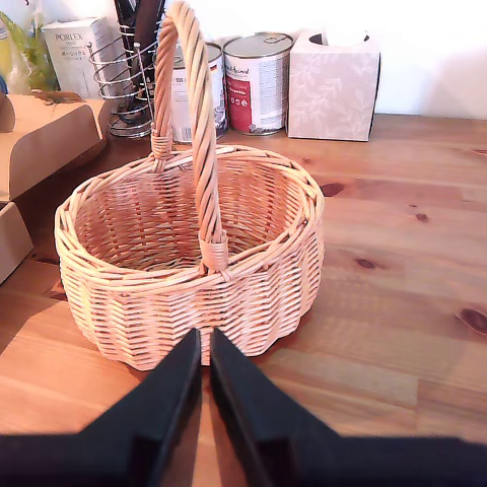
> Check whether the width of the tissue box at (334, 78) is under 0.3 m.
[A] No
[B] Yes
[B]
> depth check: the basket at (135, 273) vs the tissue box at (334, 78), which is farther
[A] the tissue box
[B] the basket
[A]
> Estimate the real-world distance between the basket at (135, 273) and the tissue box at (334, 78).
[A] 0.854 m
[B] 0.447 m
[B]
